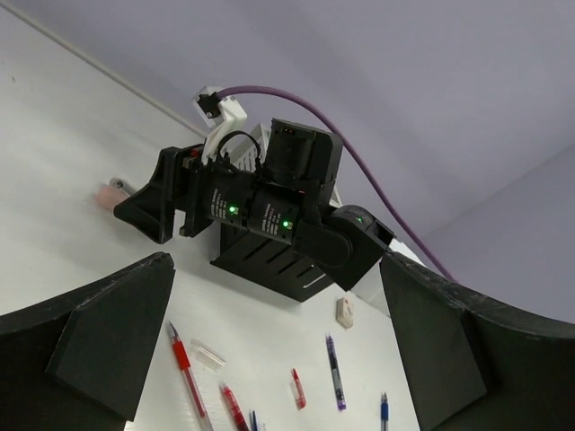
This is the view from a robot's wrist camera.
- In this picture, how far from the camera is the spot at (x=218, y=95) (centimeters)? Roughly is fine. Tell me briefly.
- The spot at (x=218, y=95) is at a depth of 34 cm.
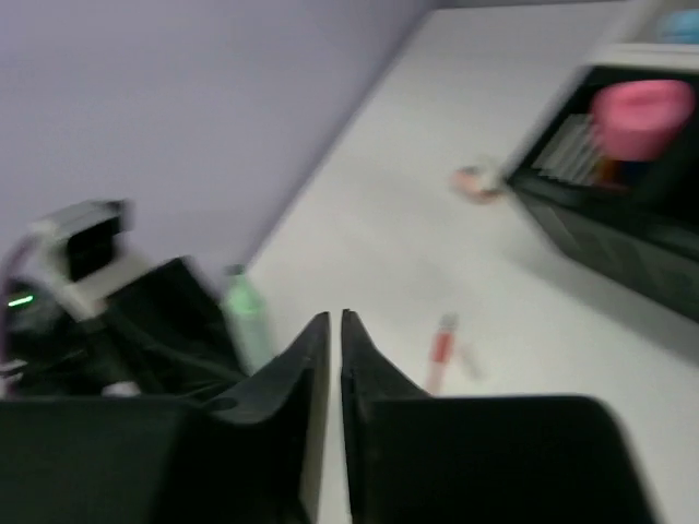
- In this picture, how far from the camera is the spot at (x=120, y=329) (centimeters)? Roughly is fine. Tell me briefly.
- The spot at (x=120, y=329) is at a depth of 27 cm.
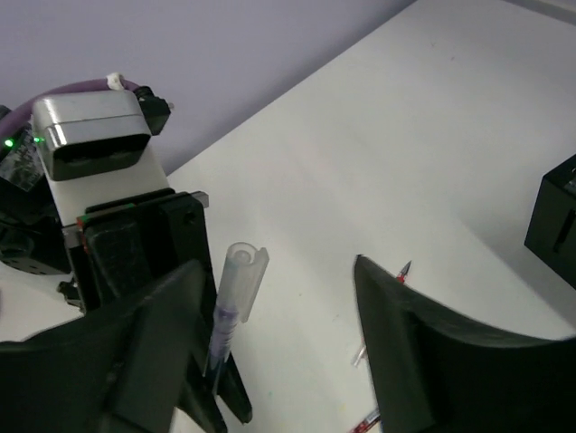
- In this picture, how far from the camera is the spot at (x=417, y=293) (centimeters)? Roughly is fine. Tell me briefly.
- The spot at (x=417, y=293) is at a depth of 10 cm.
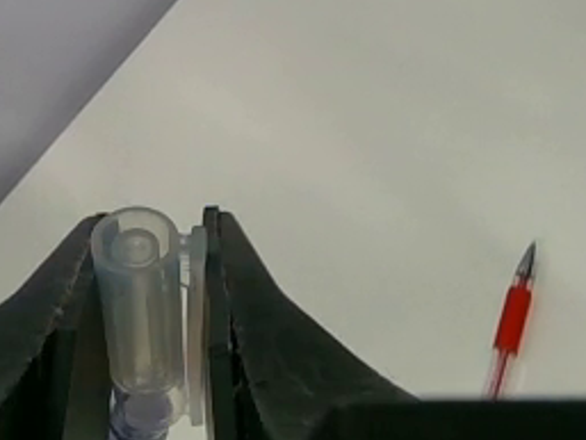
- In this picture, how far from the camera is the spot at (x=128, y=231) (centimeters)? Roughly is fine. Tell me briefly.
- The spot at (x=128, y=231) is at a depth of 13 cm.
